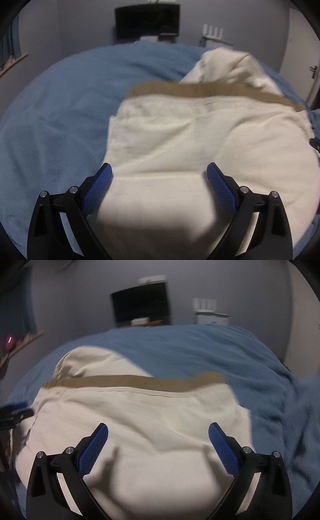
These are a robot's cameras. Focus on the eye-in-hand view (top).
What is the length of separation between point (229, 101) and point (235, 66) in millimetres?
74

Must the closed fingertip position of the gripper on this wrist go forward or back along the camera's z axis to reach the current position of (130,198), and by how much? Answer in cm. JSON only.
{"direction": "back", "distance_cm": 3.2}

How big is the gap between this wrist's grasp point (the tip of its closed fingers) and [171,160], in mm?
15

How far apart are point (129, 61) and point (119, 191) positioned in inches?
16.37

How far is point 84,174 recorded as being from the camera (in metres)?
0.127

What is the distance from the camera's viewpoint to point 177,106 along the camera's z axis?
159 mm

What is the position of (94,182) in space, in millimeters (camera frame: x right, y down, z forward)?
(-49, 38, 77)

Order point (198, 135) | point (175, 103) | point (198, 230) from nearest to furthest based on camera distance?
1. point (198, 230)
2. point (198, 135)
3. point (175, 103)

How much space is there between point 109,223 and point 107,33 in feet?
5.514

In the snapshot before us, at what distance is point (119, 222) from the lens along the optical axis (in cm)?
8.0

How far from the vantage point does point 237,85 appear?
159 mm

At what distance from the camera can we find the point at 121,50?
499mm

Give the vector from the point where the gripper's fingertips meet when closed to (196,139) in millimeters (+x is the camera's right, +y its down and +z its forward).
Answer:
(42, -25, 4)

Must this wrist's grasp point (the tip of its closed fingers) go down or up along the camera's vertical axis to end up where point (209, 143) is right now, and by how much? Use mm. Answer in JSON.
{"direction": "up", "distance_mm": 21}

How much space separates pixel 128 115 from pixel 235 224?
0.159m

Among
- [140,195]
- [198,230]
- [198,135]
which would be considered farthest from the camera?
[198,135]

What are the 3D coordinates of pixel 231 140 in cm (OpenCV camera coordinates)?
(8.3, 1.0, 12.5)

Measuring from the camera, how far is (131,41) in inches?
43.06

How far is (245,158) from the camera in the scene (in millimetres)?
108

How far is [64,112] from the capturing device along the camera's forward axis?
0.205 meters

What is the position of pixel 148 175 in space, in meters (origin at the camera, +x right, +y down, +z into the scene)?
(-0.011, 0.043, 0.116)

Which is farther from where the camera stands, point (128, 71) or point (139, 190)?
point (128, 71)

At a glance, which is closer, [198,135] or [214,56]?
[198,135]

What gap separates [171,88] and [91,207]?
0.563 feet

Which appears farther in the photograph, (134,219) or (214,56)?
(214,56)

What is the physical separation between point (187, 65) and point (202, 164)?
0.377 m

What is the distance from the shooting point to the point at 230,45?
1.050 metres
